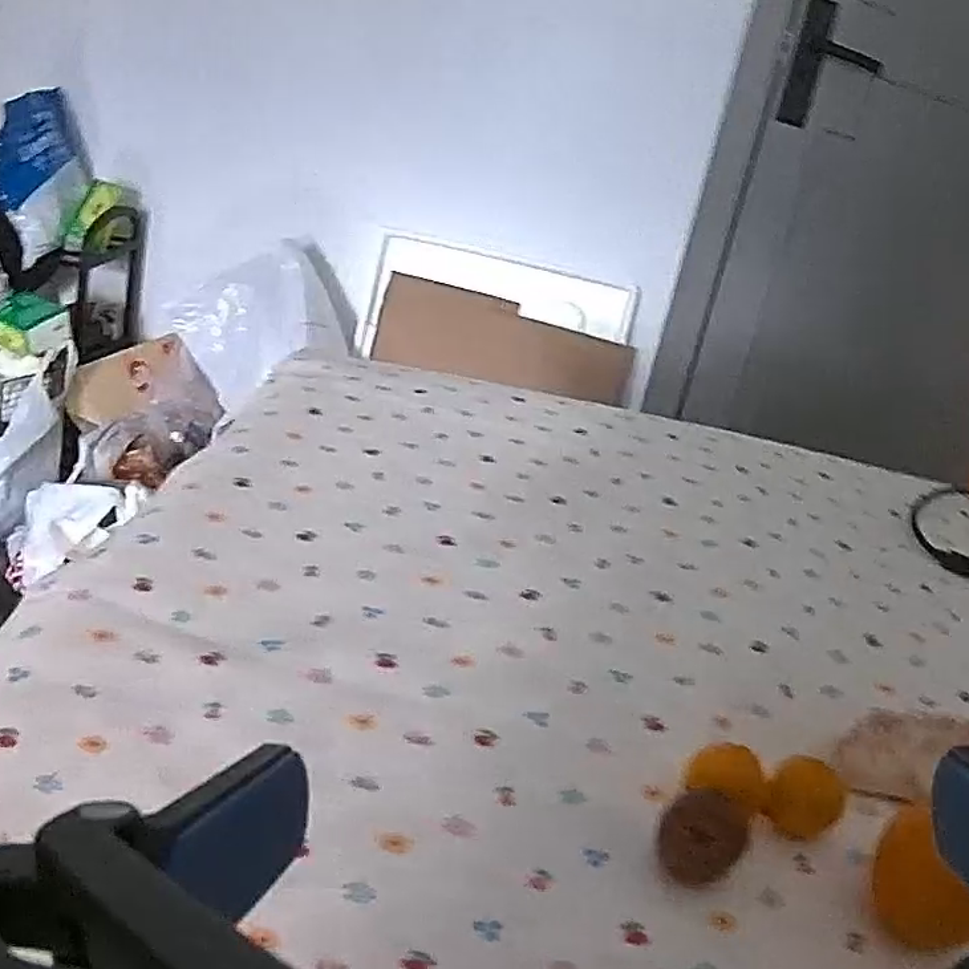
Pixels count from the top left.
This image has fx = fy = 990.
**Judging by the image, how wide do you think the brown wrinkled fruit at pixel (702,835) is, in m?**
0.027 m

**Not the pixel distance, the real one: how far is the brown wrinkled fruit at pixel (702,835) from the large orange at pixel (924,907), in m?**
0.065 m

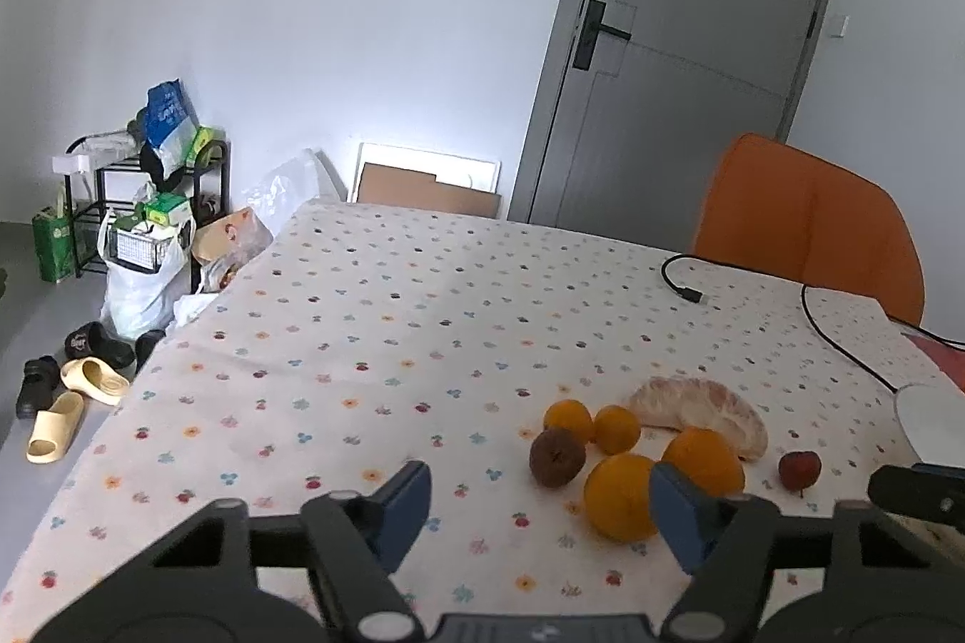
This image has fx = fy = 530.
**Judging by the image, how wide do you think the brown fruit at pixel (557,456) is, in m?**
0.026 m

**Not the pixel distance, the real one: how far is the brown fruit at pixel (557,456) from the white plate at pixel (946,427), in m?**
0.344 m

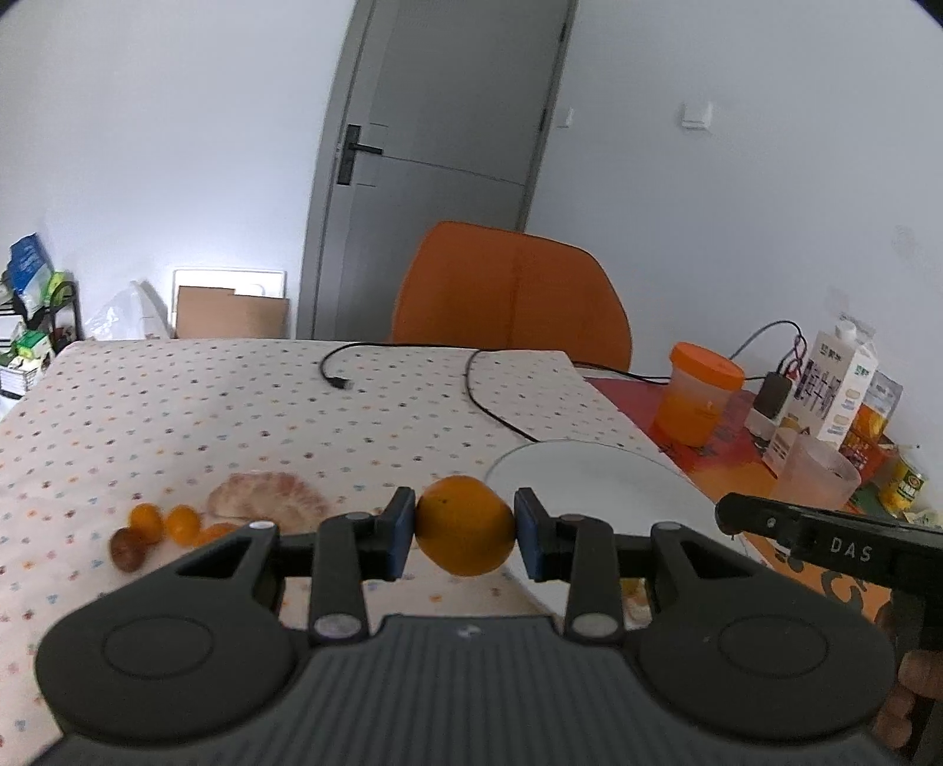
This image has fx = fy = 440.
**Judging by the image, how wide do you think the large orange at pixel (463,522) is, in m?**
0.035 m

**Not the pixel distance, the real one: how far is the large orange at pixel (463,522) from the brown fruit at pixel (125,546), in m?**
0.208 m

